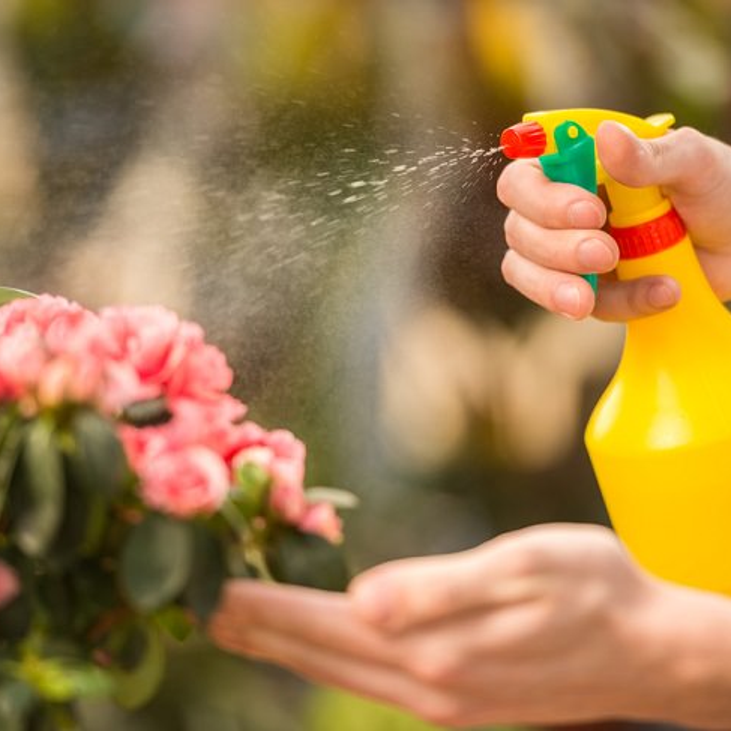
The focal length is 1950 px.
Question: What is the longest measurement of the green trigger lever at <574, 165>? No need to be exact.
Answer: about 3 inches

Question: What's the as-the-crow-flies distance from the green trigger lever at <574, 165> to the pink flower cluster at <132, 374>? No need to be exact.
Answer: about 11 inches

Question: Please tell me the depth of the pink flower cluster at <132, 374> as seen from the camera. No need to be exact.
Answer: about 30 inches

